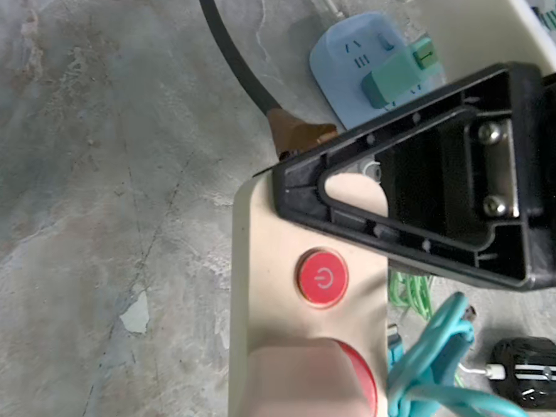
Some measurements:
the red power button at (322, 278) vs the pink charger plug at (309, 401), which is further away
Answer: The red power button
